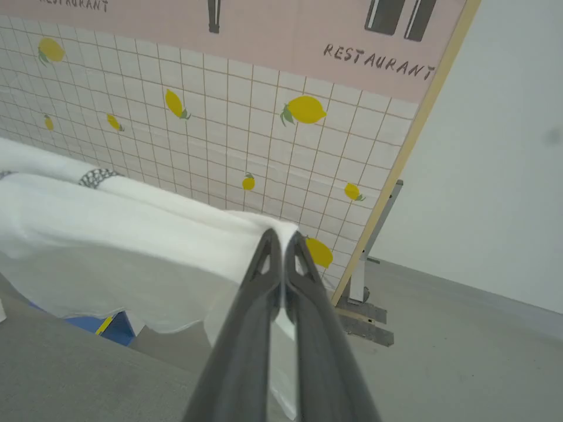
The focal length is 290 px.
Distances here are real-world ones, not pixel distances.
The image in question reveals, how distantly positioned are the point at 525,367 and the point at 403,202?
1.947 feet

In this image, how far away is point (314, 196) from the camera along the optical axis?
0.652 m

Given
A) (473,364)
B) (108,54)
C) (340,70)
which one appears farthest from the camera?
(473,364)

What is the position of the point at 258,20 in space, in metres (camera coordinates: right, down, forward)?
(-0.038, -0.319, 0.476)

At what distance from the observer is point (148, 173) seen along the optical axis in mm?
772

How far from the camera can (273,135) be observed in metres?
0.594

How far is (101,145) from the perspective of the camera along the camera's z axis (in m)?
0.759

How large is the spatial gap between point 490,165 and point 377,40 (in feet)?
1.461

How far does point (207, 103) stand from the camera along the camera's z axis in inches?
23.37

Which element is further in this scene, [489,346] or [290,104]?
[489,346]

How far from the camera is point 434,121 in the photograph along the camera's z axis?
0.659 metres

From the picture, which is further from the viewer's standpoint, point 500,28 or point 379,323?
point 379,323

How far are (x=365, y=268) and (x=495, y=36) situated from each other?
2.356 ft

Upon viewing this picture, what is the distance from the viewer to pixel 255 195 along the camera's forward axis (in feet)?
2.313

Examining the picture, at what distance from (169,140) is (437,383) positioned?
91.6 cm

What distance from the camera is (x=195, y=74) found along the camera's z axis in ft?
1.848

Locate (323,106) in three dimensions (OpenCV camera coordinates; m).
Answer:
(0.078, -0.191, 0.529)

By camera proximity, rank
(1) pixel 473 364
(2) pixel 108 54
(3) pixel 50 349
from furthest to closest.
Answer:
1. (1) pixel 473 364
2. (2) pixel 108 54
3. (3) pixel 50 349

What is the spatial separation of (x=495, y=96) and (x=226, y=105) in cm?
55.6

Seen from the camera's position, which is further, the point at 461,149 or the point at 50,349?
the point at 461,149

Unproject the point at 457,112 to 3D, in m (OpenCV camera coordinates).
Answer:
(0.385, -0.215, 0.635)

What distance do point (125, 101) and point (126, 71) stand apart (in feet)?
0.239

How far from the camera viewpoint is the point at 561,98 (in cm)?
56.2
